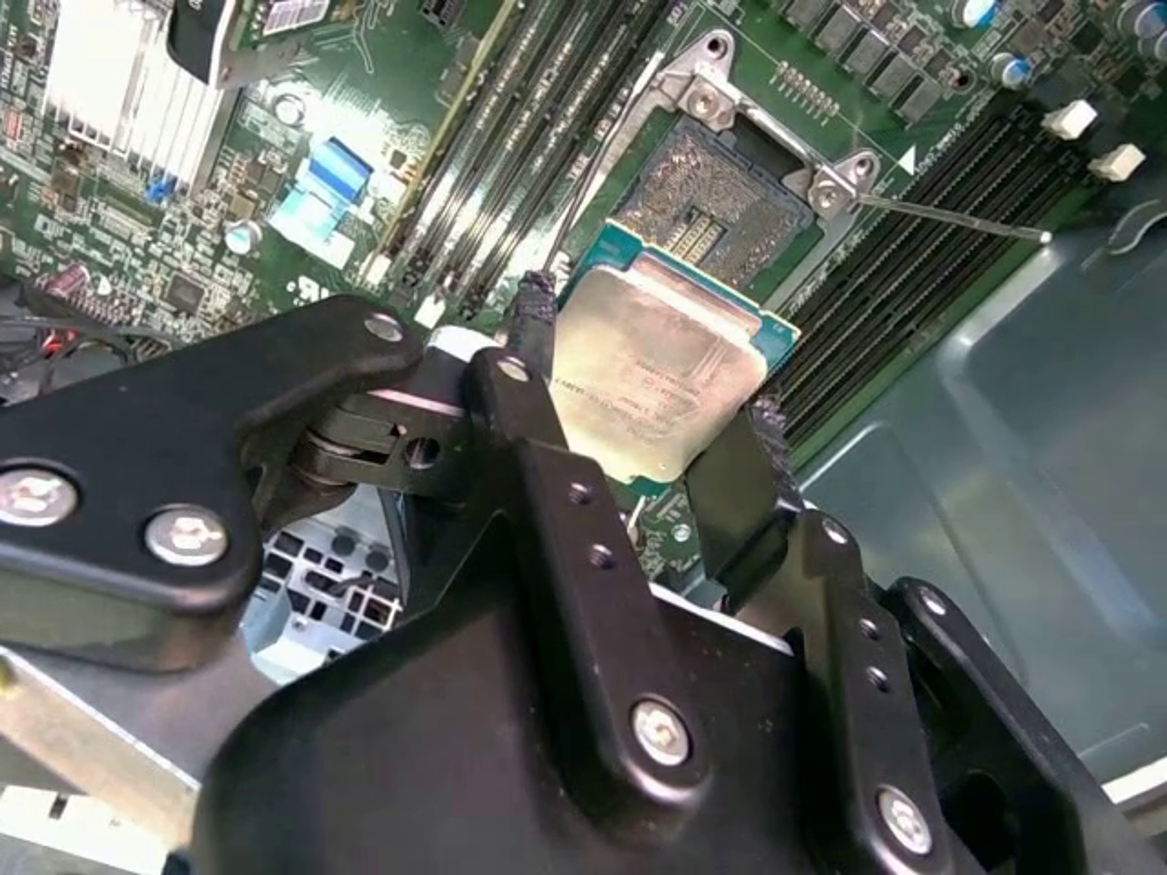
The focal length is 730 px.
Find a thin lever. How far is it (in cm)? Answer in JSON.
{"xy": [958, 219], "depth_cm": 21.6}
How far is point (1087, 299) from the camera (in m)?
0.204
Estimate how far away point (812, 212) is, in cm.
21.8
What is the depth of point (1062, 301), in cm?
21.3
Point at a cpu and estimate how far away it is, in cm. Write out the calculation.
Position in the image: (666, 374)
Endpoints: (556, 314), (731, 416)
Size in pixels = sqrt((731 - 556)^2 + (416 - 314)^2) = 203 px
Physical size: about 4.2 cm
Distance from the camera = focal length * physical size / size in pixels = 730 * 4.2 / 203 = 15.1 cm
